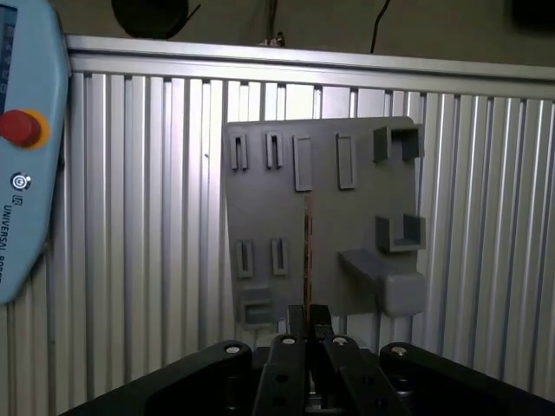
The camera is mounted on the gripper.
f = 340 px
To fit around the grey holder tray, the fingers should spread 20cm.
